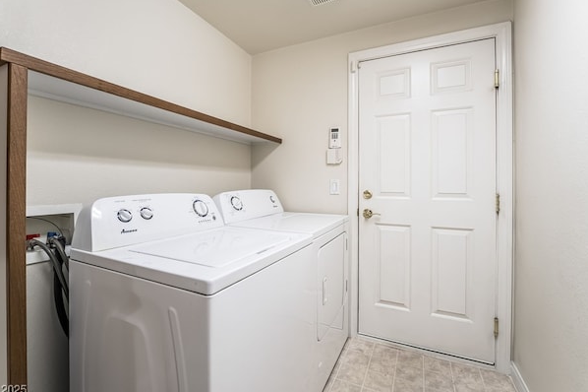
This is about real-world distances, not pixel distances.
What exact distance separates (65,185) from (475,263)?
2303mm

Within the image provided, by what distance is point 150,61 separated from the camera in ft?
5.00

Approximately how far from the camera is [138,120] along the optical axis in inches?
58.2

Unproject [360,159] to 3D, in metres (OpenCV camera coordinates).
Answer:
(0.50, -0.28, 2.10)

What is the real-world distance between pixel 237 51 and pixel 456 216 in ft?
6.85

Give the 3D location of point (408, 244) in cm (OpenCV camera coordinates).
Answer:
(81, 34, 199)

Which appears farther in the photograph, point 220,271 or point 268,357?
point 268,357

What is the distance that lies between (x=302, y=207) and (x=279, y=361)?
136cm

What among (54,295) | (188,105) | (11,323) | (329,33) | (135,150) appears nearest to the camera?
(11,323)

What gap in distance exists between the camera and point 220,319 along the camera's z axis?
74 centimetres

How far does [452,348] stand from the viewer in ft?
6.19

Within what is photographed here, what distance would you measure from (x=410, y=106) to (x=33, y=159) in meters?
2.09

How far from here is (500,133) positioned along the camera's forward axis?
1737 millimetres

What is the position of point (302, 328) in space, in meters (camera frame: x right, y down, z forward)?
(0.03, 0.58, 1.23)

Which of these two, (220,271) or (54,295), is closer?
(220,271)

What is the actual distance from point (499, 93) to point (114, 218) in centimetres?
220

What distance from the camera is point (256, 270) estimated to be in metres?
0.89

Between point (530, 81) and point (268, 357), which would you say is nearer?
point (268, 357)

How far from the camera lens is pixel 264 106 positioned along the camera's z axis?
2.43 meters

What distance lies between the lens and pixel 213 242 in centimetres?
114

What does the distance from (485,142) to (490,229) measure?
1.82 feet

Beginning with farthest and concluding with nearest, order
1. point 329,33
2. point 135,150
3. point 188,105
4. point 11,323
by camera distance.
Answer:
point 329,33, point 188,105, point 135,150, point 11,323

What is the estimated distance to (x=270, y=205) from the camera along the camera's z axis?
2.15m
